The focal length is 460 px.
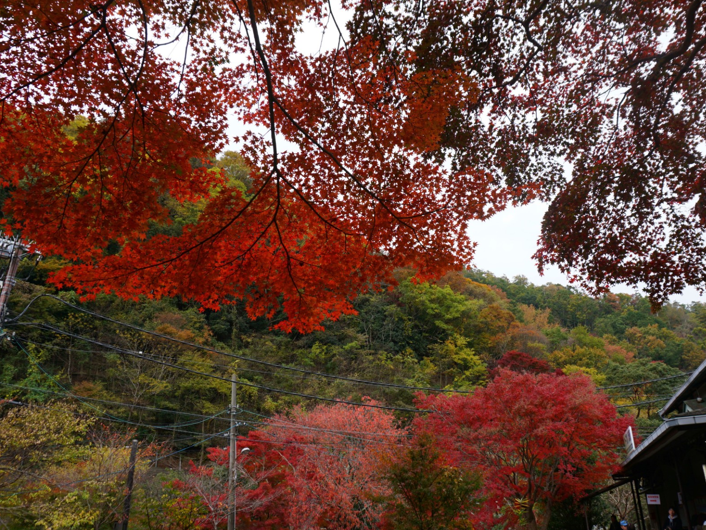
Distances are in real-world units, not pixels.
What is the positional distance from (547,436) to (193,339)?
18.3 meters

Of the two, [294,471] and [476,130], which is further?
[294,471]

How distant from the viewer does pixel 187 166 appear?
5.22m

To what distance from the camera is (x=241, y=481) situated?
1678cm

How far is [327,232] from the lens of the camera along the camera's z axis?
18.6 ft

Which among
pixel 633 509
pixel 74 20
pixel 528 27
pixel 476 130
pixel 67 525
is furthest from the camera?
pixel 633 509

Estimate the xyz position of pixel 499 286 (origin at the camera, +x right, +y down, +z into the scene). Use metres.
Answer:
(17.92, 2.60, 53.99)

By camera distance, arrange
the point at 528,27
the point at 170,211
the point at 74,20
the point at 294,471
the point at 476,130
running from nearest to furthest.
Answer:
the point at 74,20
the point at 528,27
the point at 476,130
the point at 294,471
the point at 170,211

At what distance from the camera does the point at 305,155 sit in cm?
531

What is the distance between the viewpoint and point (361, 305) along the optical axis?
112 feet

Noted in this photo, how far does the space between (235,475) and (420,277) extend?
1117 centimetres

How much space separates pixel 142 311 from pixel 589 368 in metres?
27.9

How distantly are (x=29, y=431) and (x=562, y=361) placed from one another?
30945 mm

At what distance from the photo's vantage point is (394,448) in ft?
40.1

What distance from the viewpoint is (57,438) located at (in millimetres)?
13763

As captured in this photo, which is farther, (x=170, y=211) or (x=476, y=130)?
(x=170, y=211)

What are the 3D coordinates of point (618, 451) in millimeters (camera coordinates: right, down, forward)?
(11673, 8168, 19177)

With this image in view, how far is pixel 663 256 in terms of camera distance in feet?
16.4

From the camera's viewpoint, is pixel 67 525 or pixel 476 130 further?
pixel 67 525

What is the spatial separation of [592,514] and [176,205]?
28907mm

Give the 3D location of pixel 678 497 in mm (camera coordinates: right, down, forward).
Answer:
(10117, 7200, 13422)

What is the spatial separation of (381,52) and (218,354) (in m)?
23.2

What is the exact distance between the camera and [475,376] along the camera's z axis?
1169 inches
